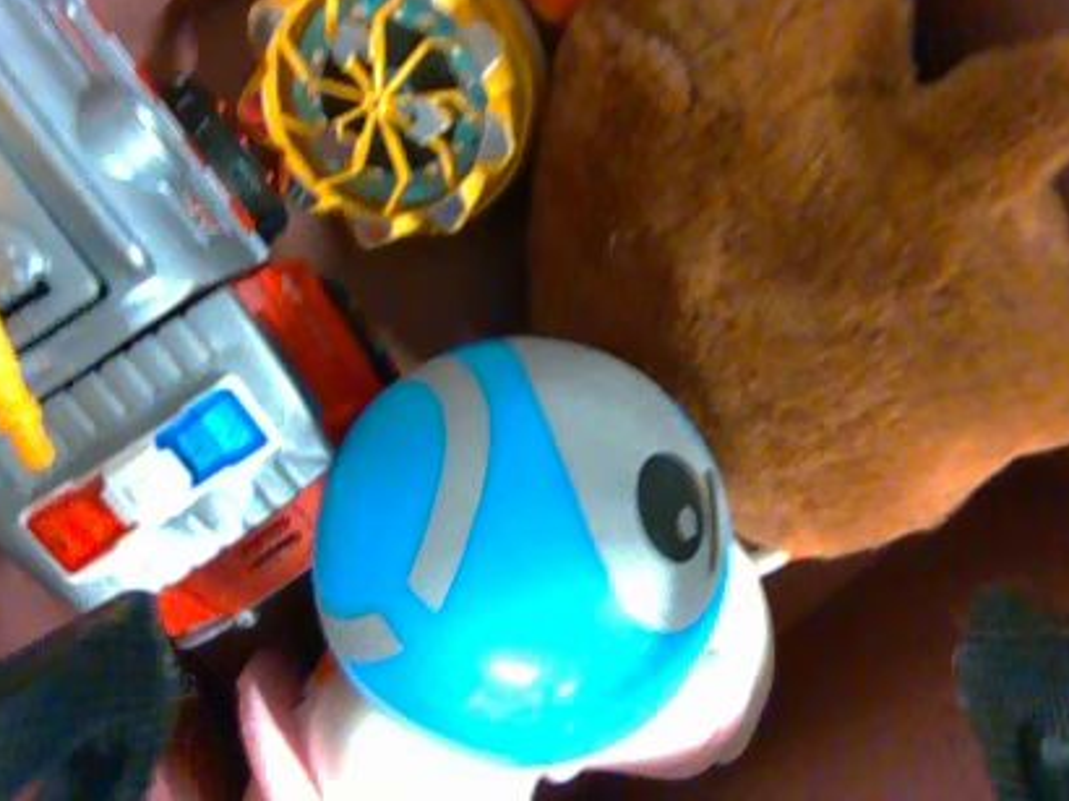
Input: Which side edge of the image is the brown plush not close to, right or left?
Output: left
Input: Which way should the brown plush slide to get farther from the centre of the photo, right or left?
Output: right
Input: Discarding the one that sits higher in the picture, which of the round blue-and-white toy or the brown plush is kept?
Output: the round blue-and-white toy
